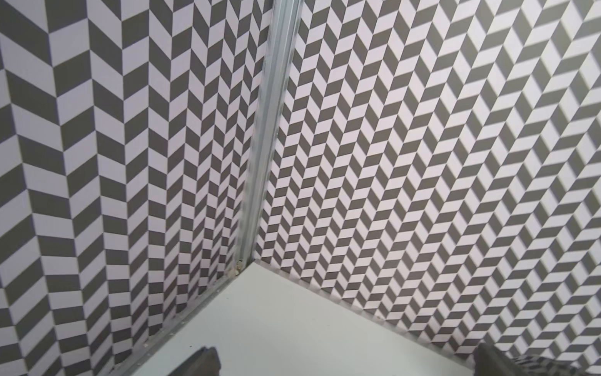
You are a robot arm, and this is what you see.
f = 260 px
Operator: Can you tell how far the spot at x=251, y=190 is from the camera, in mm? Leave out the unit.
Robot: 524
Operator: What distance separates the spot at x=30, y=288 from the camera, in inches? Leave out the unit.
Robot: 9.3
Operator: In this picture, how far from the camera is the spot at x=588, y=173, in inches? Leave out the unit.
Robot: 14.0
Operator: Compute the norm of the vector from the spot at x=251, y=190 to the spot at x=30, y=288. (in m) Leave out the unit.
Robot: 0.329
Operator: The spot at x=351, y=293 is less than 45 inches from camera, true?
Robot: Yes
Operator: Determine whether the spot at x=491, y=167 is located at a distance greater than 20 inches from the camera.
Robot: No
